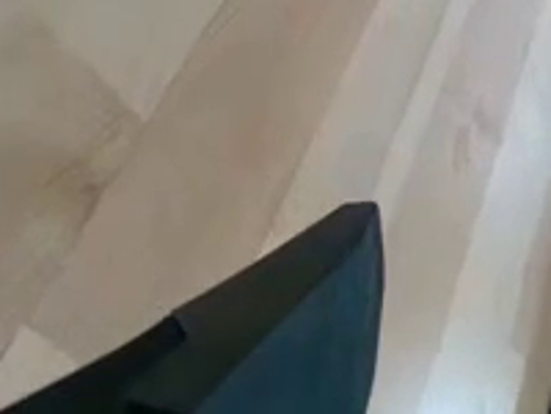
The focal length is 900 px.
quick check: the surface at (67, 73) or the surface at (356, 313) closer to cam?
The surface at (356, 313).

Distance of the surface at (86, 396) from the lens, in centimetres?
7.1 centimetres.

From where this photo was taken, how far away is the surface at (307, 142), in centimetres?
26.4 centimetres.

